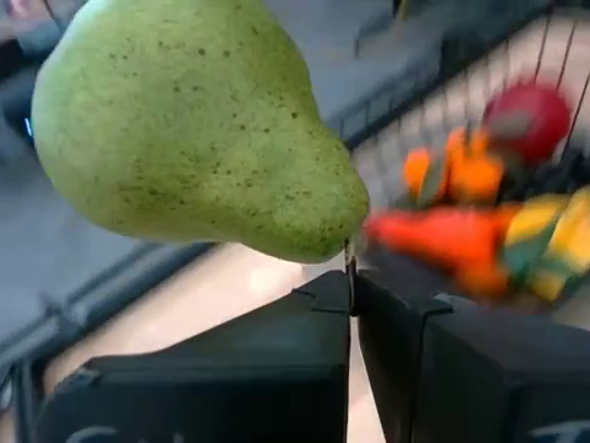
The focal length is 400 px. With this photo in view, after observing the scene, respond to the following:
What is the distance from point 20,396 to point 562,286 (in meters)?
0.48

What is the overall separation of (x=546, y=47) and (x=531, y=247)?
0.45 metres

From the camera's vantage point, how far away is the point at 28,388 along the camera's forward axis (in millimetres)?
385

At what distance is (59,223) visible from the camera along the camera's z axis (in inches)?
87.51

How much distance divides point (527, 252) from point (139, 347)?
1.199ft

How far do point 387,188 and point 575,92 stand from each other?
27.7cm

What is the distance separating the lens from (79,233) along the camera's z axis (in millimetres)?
2118

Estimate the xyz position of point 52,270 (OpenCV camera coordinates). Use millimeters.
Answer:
(-1166, 234, 1953)

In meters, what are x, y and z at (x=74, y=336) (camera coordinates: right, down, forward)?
(-0.229, 0.119, 0.420)

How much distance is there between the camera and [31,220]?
2.31 metres

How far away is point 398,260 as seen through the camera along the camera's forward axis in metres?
0.34

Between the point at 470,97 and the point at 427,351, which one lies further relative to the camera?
the point at 470,97

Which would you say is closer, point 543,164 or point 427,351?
point 427,351

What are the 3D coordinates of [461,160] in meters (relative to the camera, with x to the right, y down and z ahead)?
(0.163, -0.060, 0.382)

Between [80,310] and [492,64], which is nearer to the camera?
[80,310]

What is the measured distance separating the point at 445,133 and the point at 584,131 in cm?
16.3

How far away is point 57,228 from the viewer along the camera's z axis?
7.184 feet

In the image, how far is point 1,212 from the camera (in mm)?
2441

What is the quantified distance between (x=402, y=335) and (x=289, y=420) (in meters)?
0.04

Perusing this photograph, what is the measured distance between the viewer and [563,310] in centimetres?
32.0

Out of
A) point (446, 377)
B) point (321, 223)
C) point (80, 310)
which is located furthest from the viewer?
point (80, 310)

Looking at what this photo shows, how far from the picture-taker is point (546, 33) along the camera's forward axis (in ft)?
1.95

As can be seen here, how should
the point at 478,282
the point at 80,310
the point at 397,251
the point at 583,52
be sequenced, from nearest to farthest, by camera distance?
the point at 478,282 < the point at 397,251 < the point at 80,310 < the point at 583,52
